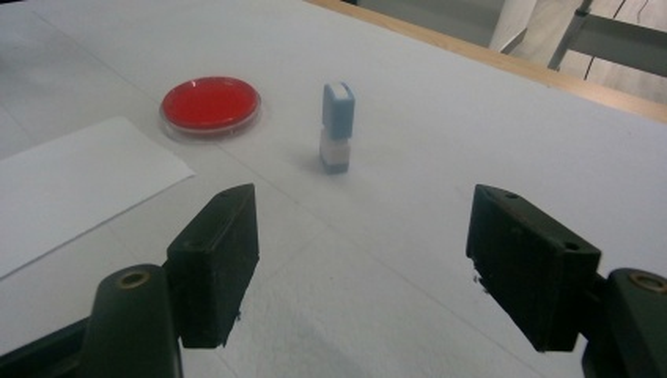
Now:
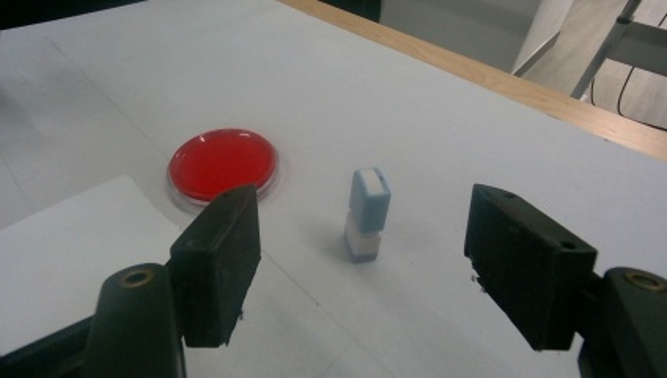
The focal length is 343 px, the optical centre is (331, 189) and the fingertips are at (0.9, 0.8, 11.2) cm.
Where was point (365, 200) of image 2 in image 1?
[332, 105]
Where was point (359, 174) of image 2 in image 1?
[328, 85]
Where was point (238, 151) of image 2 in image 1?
[224, 94]
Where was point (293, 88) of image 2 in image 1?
[274, 49]
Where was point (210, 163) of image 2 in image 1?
[198, 102]
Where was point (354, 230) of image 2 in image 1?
[326, 140]
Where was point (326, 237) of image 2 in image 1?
[304, 156]
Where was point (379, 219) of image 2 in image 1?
[347, 126]
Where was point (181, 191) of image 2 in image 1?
[173, 123]
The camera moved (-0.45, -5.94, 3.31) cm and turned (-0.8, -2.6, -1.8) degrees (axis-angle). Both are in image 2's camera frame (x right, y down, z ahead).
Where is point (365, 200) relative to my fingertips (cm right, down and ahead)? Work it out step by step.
Match in image 1: (332, 105)
Lens distortion: small
Without the rotation = (332, 105) rotated by (0.8, 2.6, 1.8) degrees = (350, 100)
Parallax in y = 100 - 200 = -100 px
Pixels from centre = 100 - 189 = -89 px
Depth = (focal length · move down - pixels from centre · move ahead) / parallax = (343 · (-5.94) - (-89) · 3.31) / (-100) = (-2037.42 - (-294.59)) / (-100) = -1742.83 / (-100) = 17.4 cm
Right of the camera = (x - centre x) · depth / focal length = (365 - 331) · 17.4 / 343 = 1.7 cm
Down from the camera = (y - centre y) · depth / focal length = (200 - 189) · 17.4 / 343 = 0.6 cm
Offset = (right, down, depth) - fingertips = (1.7, 0.6, 17.4) - (0.9, 0.8, 11.2) = (0.8, -0.2, 6.2) cm
Between the fingers? no
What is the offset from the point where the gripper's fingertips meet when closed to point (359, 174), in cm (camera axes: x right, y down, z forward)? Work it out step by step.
Match in image 1: (328, 85)
Lens distortion: small
Without the rotation = (328, 85) rotated by (0.8, 2.6, 1.8) degrees = (347, 80)
Parallax in y = 80 - 174 = -94 px
Pixels from centre = 80 - 189 = -109 px
Depth = (focal length · move down - pixels from centre · move ahead) / parallax = (343 · (-5.94) - (-109) · 3.31) / (-94) = (-2037.42 - (-360.79)) / (-94) = -1676.63 / (-94) = 17.8 cm
Right of the camera = (x - centre x) · depth / focal length = (359 - 331) · 17.8 / 343 = 1.5 cm
Down from the camera = (y - centre y) · depth / focal length = (174 - 189) · 17.8 / 343 = -0.8 cm
Offset = (right, down, depth) - fingertips = (1.5, -0.8, 17.8) - (0.9, 0.8, 11.2) = (0.6, -1.6, 6.6) cm
Between the fingers? no
